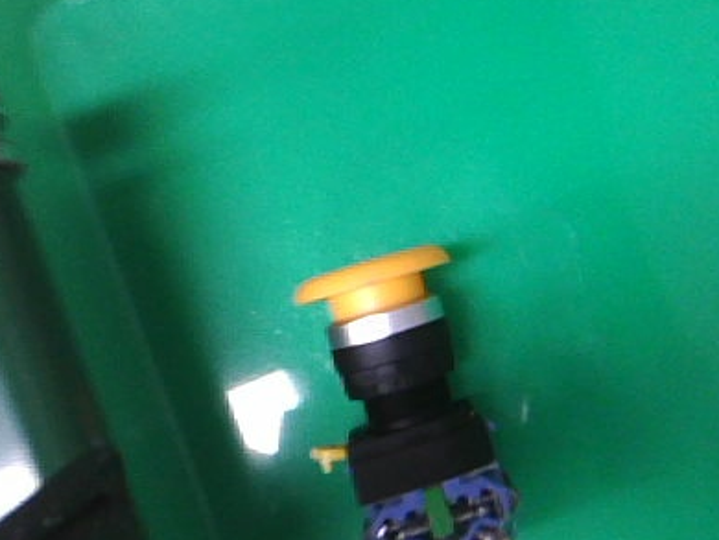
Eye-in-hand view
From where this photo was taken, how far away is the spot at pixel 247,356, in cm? Around 24.1 cm
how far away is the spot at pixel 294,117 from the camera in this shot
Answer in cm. Around 25.1 cm
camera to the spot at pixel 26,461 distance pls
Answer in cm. Around 17.6 cm
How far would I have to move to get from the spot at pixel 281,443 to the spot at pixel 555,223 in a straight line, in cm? Around 9.4 cm
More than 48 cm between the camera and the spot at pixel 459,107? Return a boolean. False
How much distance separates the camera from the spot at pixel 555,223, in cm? Around 24.5 cm
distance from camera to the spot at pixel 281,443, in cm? Around 23.8 cm
